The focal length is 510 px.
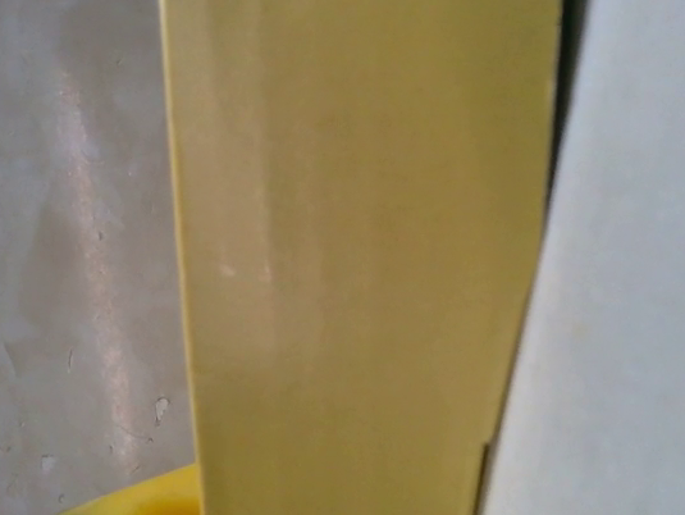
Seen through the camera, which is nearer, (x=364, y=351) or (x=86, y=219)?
(x=364, y=351)

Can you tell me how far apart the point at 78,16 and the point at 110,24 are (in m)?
0.01

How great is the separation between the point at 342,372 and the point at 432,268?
0.01m

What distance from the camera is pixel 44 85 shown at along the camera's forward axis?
198 mm

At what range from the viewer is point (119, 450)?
7.95 inches

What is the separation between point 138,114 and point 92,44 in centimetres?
3.3

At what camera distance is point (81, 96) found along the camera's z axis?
19.8 centimetres

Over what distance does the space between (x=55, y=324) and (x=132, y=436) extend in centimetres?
5.5

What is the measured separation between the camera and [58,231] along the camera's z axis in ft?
0.66

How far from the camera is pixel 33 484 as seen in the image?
0.20 metres

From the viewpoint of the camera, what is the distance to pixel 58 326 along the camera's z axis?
20.1 cm

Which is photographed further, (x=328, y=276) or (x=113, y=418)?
(x=113, y=418)

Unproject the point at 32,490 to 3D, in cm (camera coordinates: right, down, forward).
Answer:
(-13.0, 9.7, 20.3)

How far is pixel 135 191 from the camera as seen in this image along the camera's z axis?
19.9 centimetres

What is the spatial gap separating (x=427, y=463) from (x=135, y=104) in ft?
0.63

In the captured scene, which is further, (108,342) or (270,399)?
(108,342)

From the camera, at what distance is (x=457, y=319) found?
0.05m

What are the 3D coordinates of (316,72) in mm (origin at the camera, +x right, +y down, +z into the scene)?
(-2, -15, 43)

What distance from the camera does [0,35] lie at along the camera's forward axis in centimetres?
19.7

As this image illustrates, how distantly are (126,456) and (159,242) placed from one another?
8.9 cm

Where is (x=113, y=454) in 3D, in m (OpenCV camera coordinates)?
(-0.095, 0.081, 0.202)
